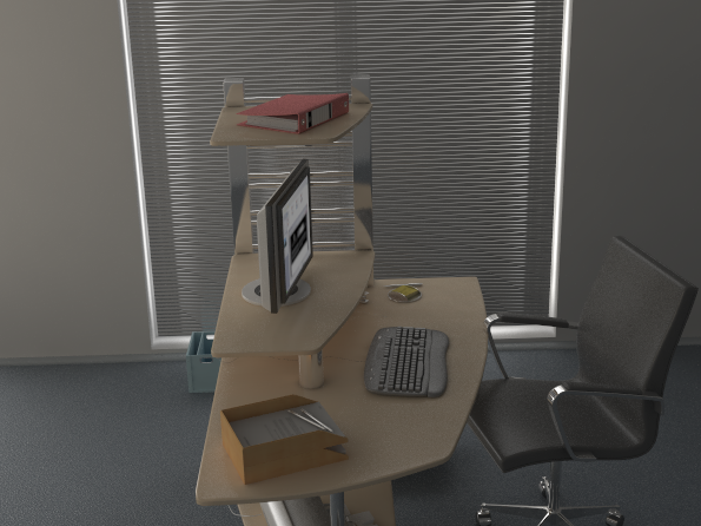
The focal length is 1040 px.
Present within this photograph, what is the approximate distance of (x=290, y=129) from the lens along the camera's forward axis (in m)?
3.49

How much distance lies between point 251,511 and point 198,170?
6.21 ft

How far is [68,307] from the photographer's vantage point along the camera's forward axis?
16.7 feet

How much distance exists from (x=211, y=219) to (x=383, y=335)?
159cm

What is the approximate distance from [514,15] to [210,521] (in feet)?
8.31

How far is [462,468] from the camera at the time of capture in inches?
167

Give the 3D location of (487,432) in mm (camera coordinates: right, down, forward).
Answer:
(454, 560, 3490)

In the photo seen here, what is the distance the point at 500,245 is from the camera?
5080 millimetres

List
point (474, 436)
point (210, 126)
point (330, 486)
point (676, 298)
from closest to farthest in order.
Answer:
1. point (330, 486)
2. point (676, 298)
3. point (474, 436)
4. point (210, 126)

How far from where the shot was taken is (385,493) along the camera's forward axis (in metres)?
3.62

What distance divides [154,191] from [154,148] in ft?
0.70

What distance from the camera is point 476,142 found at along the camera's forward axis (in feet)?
16.0

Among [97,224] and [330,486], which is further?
[97,224]

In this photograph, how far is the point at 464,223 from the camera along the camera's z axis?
503 cm

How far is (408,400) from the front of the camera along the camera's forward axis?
130 inches

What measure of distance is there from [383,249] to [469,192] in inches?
19.6

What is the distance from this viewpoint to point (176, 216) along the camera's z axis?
4.99 metres

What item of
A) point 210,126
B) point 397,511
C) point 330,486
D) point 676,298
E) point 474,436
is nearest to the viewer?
point 330,486

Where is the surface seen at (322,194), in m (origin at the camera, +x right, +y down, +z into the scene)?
(-0.13, -0.33, 4.96)

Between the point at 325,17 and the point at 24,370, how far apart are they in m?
2.24

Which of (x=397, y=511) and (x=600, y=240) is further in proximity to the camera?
(x=600, y=240)

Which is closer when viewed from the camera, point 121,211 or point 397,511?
point 397,511

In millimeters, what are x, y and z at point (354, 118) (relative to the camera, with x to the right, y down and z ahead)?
(12, -505, 3641)
